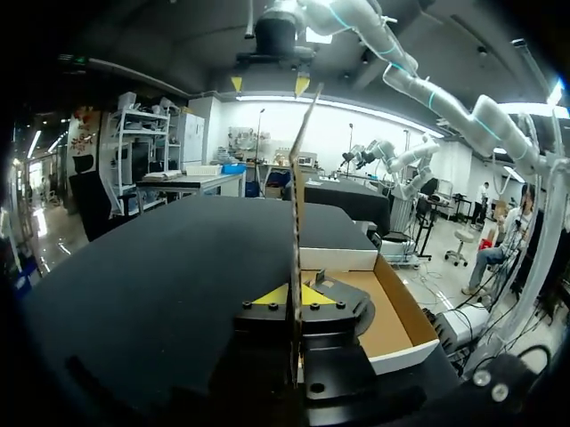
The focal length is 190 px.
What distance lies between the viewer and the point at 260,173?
441.4 cm

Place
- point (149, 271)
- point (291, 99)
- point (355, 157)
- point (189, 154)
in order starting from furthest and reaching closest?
point (291, 99) → point (189, 154) → point (355, 157) → point (149, 271)

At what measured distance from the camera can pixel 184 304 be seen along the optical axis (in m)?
0.196

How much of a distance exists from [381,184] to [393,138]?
1.736 meters

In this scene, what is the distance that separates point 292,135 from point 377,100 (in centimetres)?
234.8

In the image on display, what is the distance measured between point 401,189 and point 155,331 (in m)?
2.096

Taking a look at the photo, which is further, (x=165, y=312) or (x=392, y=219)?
(x=392, y=219)

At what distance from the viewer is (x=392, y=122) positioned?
3.996m

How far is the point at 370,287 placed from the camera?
0.269m

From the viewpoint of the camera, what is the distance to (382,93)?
3424 millimetres

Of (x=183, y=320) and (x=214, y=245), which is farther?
(x=214, y=245)

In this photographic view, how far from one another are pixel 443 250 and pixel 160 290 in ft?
10.357

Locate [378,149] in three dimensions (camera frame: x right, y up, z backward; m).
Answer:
(0.663, 0.552, -1.294)

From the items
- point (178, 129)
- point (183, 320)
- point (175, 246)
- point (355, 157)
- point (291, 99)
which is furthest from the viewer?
point (291, 99)

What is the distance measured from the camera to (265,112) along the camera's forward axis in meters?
4.191

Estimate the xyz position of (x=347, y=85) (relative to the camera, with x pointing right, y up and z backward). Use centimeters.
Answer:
(128.4, 318.3, -346.8)

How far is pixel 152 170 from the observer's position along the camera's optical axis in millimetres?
2493

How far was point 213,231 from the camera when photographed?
42.5 centimetres

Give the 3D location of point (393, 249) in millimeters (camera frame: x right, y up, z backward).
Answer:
(946, -279, -1591)

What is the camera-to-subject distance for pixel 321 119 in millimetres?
4142

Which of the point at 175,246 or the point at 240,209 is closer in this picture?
the point at 175,246

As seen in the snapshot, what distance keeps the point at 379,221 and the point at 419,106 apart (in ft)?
14.858

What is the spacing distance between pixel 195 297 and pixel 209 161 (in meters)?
4.723
